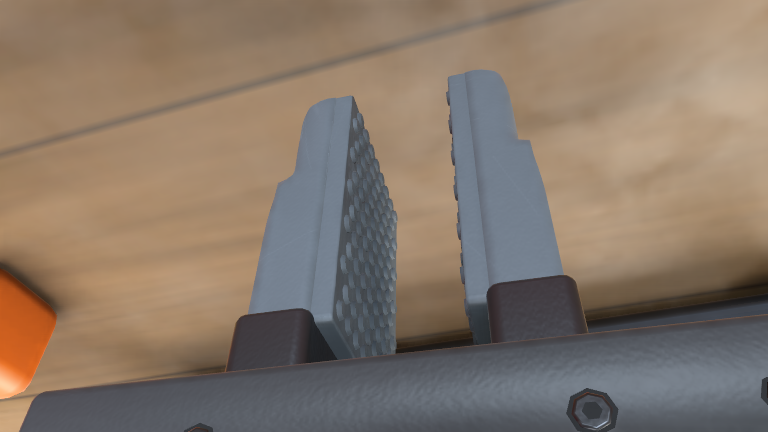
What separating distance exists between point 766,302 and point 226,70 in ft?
0.683

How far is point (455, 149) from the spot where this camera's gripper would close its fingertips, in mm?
30

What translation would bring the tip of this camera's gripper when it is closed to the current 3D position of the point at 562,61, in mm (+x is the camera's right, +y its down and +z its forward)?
(39, -27, 28)

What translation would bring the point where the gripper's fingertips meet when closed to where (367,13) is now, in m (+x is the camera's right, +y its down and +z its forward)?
(-0.012, -0.037, 0.019)

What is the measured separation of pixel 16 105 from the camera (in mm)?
172

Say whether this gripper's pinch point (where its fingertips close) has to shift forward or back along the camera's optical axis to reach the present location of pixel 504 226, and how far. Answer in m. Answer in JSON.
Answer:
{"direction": "back", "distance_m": 0.045}

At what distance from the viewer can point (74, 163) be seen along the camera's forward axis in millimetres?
189

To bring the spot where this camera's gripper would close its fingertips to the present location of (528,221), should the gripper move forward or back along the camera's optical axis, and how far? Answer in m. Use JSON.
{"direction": "back", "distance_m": 0.045}

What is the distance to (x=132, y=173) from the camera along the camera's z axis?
0.628 ft

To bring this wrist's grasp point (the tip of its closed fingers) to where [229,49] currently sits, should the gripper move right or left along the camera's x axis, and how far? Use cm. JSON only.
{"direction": "left", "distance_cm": 4.8}

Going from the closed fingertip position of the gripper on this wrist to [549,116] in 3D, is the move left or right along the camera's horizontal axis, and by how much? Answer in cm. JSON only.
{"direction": "right", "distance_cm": 4.0}

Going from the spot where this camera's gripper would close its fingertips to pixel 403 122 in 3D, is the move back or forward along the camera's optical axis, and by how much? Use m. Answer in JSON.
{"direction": "forward", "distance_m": 0.044}

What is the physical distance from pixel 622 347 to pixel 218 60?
5.16 inches

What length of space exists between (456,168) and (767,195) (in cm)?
14.7

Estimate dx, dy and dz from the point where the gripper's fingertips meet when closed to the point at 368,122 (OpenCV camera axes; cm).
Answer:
(-1.2, -1.4, 4.4)

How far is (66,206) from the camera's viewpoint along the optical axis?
0.668 ft

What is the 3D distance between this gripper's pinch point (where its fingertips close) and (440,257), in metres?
0.095

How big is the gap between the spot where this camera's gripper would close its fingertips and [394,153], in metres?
0.053

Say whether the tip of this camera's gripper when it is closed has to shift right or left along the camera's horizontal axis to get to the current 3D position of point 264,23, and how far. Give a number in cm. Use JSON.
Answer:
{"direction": "left", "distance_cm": 3.8}

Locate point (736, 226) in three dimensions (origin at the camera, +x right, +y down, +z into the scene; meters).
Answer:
(0.120, 0.004, 0.205)
